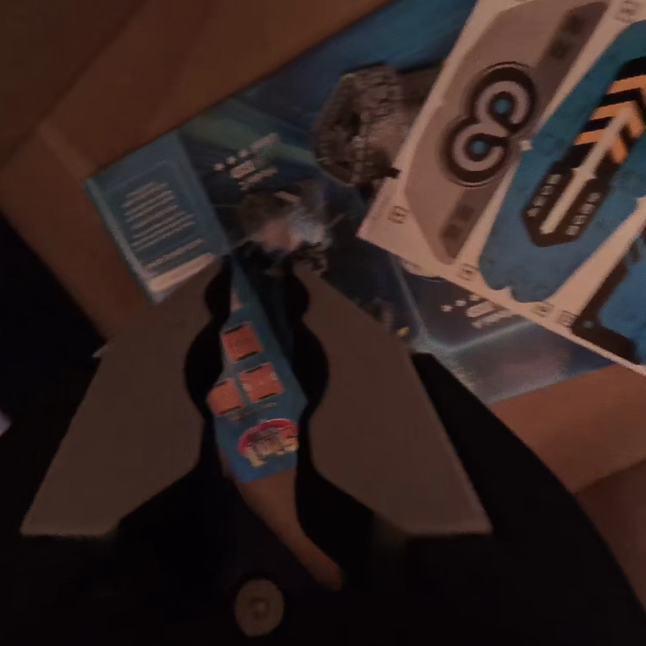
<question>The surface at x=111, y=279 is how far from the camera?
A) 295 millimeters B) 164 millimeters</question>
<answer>B) 164 millimeters</answer>
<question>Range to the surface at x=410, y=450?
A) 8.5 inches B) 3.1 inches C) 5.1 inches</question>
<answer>B) 3.1 inches</answer>
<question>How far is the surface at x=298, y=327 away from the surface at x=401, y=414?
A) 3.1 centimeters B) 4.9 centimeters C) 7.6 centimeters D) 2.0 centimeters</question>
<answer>B) 4.9 centimeters</answer>
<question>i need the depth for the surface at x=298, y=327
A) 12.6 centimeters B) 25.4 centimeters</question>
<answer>A) 12.6 centimeters</answer>
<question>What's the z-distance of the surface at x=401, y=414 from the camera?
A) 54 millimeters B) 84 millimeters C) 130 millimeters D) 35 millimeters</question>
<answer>B) 84 millimeters</answer>
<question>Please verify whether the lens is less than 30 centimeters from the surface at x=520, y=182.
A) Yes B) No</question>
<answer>A) Yes</answer>
